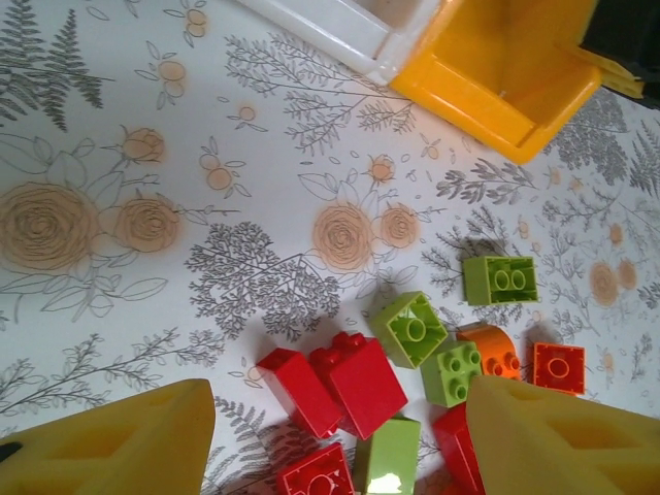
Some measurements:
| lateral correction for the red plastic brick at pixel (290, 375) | left |
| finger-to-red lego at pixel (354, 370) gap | 104 millimeters |
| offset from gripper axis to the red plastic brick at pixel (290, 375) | 21 millimeters to the left, 58 millimeters down |
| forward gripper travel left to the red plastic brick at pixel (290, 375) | 68 millimeters |
